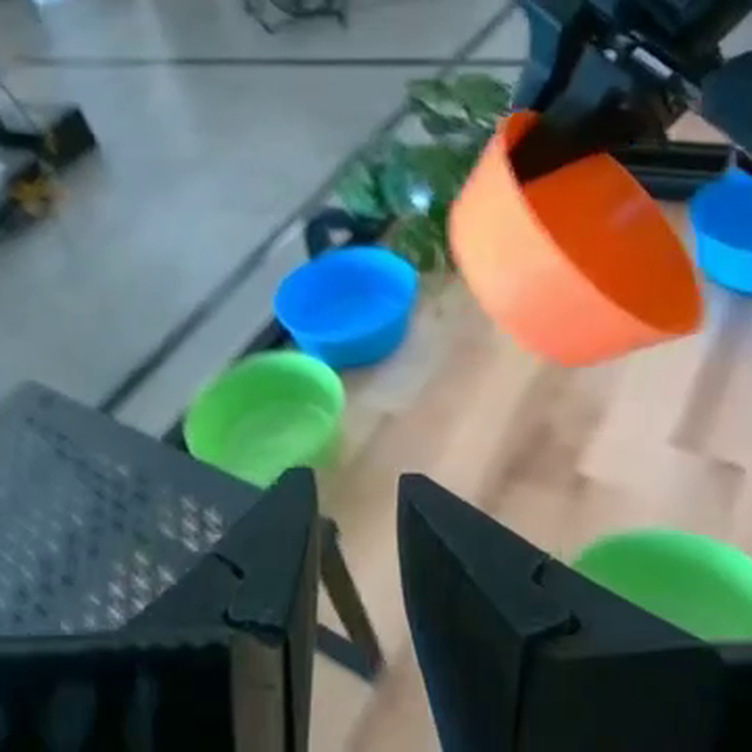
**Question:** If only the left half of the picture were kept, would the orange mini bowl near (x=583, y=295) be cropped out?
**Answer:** yes

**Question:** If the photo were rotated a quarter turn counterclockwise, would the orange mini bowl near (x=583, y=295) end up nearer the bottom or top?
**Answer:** top

